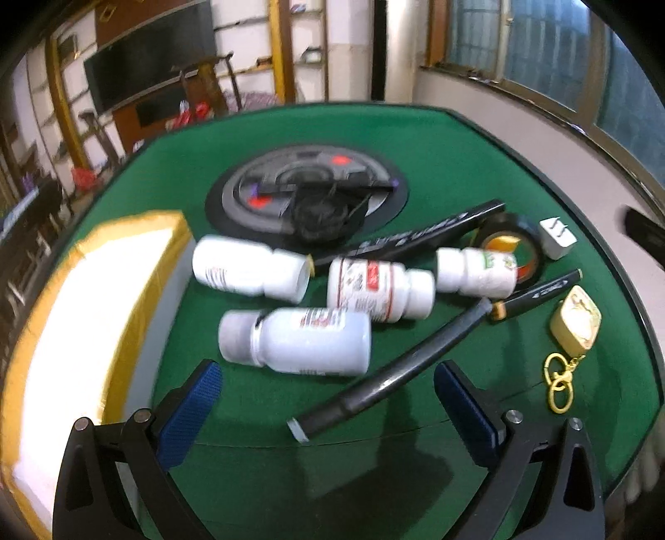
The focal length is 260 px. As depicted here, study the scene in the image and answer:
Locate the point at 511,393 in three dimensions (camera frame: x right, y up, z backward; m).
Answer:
(0.130, -0.076, -0.135)

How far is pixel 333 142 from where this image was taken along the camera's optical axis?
372 millimetres

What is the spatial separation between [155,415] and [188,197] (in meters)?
0.306

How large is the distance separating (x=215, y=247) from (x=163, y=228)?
7.7 centimetres

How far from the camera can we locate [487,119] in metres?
1.017

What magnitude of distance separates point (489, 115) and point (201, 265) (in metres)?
1.618

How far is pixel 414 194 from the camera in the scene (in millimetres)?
277

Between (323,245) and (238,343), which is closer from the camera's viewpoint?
(238,343)

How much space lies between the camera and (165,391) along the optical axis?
14.2cm

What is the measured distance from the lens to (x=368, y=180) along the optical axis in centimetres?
28.8

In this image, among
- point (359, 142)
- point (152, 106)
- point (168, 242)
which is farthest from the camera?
point (152, 106)

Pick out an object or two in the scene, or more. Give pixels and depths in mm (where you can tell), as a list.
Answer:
- green felt table (437, 146): 384 mm
- white plug adapter (557, 239)
- yellow-edged white box (83, 312)
- black tape roll (511, 245): 176 mm
- yellow keychain tin (576, 320)
- round grey disc (280, 172): 310 mm

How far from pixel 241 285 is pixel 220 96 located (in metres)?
1.555

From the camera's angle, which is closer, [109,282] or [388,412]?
[388,412]

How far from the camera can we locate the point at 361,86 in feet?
5.624

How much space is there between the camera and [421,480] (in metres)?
0.110

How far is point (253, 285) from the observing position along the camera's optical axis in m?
0.171

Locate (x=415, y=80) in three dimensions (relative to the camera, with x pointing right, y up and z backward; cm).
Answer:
(71.6, 170.8, -151.0)
